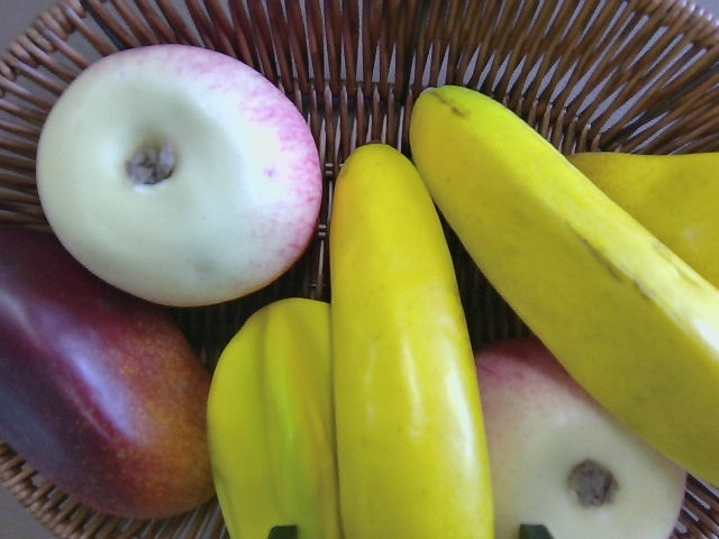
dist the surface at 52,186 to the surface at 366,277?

3.5 inches

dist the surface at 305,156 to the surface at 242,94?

0.9 inches

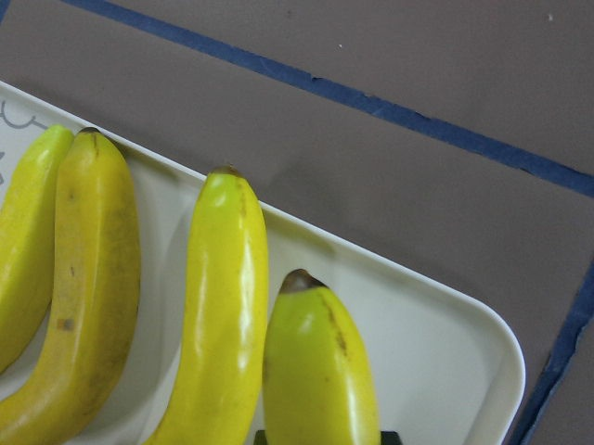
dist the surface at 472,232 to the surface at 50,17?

11.9 inches

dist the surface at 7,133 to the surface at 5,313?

4.9 inches

